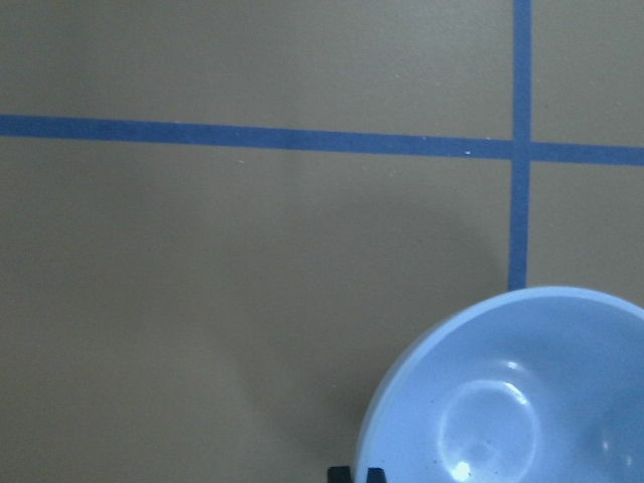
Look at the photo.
What's the camera depth reading for the spot at pixel (248, 422)?
1. 5.3 in
2. 2.0 in
3. 3.3 in
4. 8.7 in
=> 4
Let me know the depth of the spot at pixel (394, 312).
1. 9.0 in
2. 5.0 in
3. 16.2 in
=> 1
Under 20 in from the camera, the spot at pixel (629, 279)?
1. Yes
2. No
=> 1
What's the distance to the spot at pixel (23, 437) from the camera position?
1. 8.2 in
2. 2.1 in
3. 3.3 in
4. 5.2 in
=> 1
Could you tell me how far apart the spot at pixel (257, 342) and the spot at pixel (420, 216) really are?
1. 3.9 in
2. 6.1 in
3. 2.5 in
=> 1
Guess how far the spot at pixel (257, 342) is from the lens.
1. 12.5 in
2. 8.7 in
3. 6.1 in
=> 2
